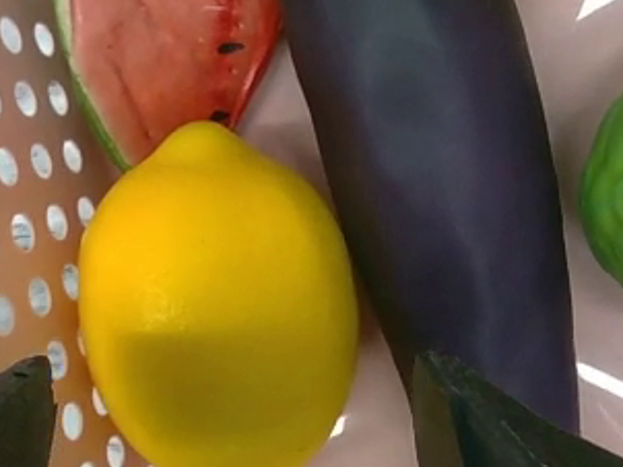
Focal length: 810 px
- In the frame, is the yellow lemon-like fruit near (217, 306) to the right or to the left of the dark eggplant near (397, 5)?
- left
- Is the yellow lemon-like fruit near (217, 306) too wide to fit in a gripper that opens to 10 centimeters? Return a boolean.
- false
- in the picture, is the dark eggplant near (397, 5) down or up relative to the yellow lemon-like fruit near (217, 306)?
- up
